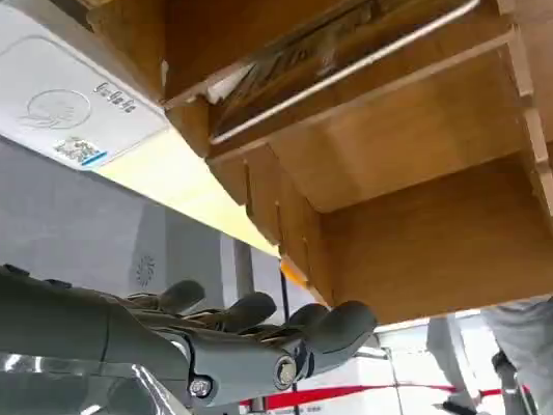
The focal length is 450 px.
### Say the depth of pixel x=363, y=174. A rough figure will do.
0.21 m

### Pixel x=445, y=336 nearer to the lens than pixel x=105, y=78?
no

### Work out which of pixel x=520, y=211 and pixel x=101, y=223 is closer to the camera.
pixel x=520, y=211

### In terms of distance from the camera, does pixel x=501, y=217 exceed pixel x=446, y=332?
no

